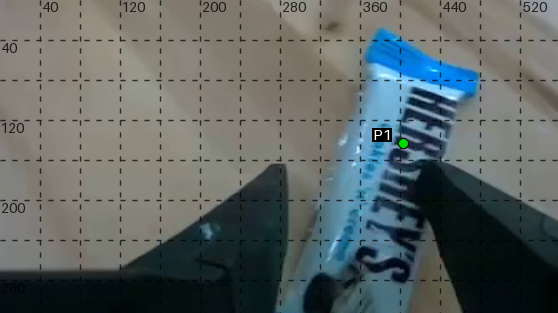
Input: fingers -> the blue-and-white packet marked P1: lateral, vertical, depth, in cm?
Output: Right 0.9 cm, up 0.8 cm, forward 0.8 cm.
